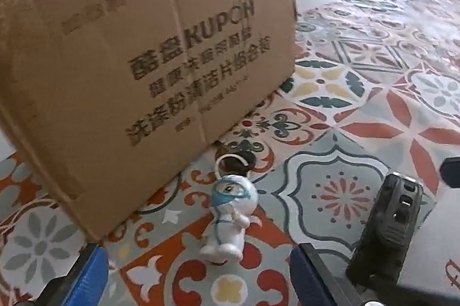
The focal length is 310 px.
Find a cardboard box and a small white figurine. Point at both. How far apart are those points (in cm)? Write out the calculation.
Cardboard box: pixel (113, 64), depth ≈ 14.0 cm
Small white figurine: pixel (234, 197), depth ≈ 16.8 cm
Gap across the image ≈ 8.9 cm
Depth gap = 16.8 − 14.0 = 2.8 cm
Distance = √(gap across the image² + depth gap²) = √(8.9² + 2.8²) = 9.3 cm
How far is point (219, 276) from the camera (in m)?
0.16
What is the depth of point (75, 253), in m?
0.19
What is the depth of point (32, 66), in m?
0.11
